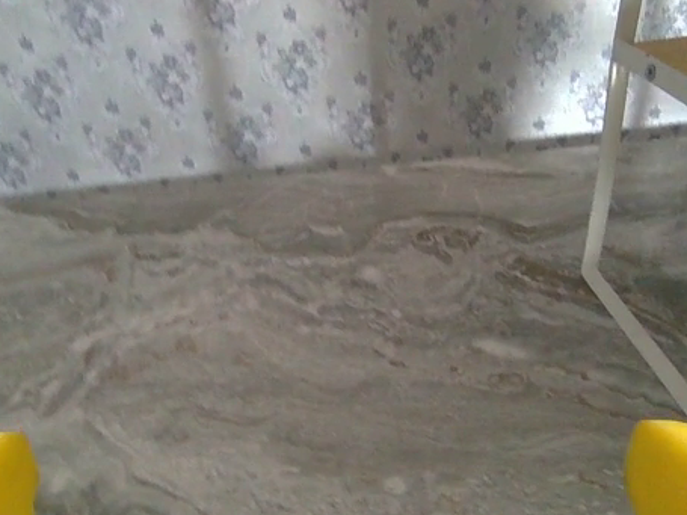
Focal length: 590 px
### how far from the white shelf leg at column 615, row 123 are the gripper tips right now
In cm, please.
32.2 centimeters

